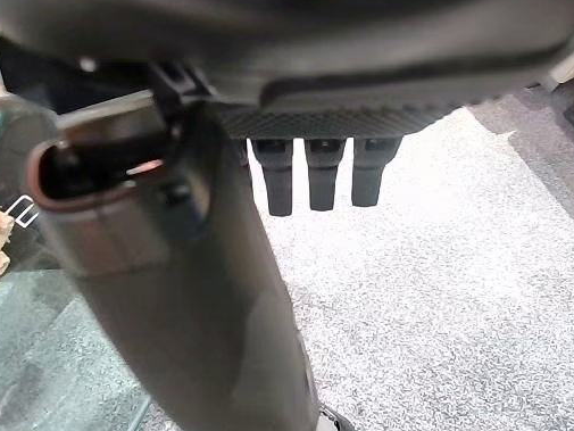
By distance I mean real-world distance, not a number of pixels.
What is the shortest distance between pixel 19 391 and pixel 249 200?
672 mm

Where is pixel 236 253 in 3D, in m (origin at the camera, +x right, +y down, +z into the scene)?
(-0.009, 0.007, 0.061)

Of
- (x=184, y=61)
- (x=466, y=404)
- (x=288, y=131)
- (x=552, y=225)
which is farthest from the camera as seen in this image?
(x=552, y=225)

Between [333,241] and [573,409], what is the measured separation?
442 mm

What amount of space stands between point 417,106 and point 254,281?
0.152 ft

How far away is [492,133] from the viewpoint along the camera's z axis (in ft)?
2.323

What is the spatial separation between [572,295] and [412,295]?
27.3 cm

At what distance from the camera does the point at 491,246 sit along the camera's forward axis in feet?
1.974

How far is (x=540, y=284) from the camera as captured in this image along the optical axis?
0.571 metres

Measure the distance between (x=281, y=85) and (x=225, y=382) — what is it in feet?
0.189

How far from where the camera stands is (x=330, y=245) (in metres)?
0.603

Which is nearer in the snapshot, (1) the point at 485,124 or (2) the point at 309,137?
(2) the point at 309,137

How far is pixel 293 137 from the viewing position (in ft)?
0.273

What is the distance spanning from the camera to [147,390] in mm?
72

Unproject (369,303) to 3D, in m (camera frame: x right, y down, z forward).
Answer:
(0.140, 0.147, 0.560)

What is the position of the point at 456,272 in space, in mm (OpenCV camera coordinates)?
(294, 99, 581)

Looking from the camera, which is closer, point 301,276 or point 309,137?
point 309,137

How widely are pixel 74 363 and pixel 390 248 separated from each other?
0.555m

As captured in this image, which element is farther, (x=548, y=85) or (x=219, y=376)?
(x=548, y=85)

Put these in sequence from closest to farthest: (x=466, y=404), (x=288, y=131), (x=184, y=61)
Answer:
1. (x=184, y=61)
2. (x=288, y=131)
3. (x=466, y=404)

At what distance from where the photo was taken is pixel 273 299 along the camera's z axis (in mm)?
71

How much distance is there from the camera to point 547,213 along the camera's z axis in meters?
0.630

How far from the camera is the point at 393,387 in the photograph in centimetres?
50.7
